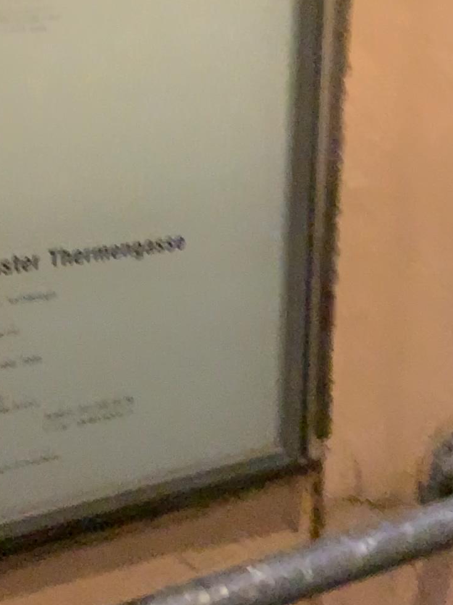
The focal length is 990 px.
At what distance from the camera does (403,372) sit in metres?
0.94

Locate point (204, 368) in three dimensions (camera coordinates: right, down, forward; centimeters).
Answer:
(-2, 5, 82)

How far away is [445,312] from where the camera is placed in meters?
0.94

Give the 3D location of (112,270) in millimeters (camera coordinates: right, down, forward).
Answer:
(-88, -24, 751)

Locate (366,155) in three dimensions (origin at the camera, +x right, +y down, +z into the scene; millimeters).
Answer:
(118, -125, 835)

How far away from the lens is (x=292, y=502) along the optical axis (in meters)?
0.93

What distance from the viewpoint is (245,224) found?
797mm

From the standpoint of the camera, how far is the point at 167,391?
81 cm

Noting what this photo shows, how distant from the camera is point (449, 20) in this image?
836 millimetres

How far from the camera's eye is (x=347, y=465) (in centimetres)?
94

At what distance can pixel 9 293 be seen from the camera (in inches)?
28.2

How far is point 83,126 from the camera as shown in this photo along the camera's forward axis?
704 mm
